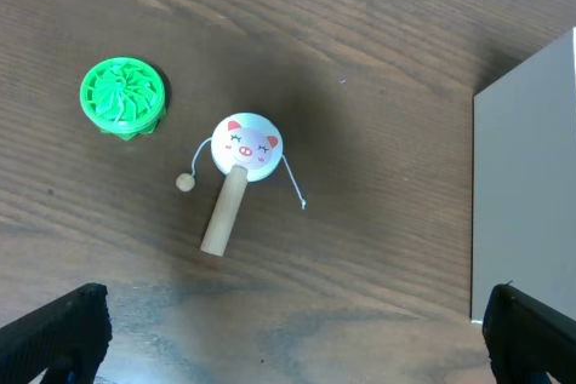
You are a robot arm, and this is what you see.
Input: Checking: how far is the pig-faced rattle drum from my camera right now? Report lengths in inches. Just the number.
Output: 10.8
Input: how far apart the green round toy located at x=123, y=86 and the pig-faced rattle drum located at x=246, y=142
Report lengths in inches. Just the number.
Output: 3.4
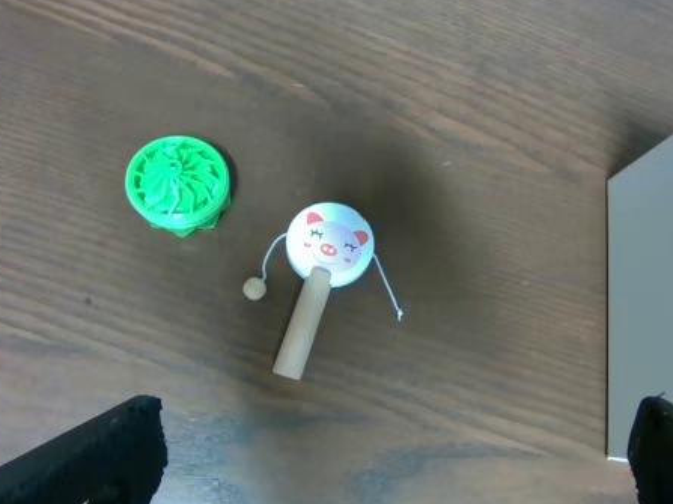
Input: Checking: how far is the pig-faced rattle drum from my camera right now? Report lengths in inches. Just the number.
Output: 11.0
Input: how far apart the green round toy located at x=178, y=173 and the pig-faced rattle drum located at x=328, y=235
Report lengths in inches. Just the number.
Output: 3.4
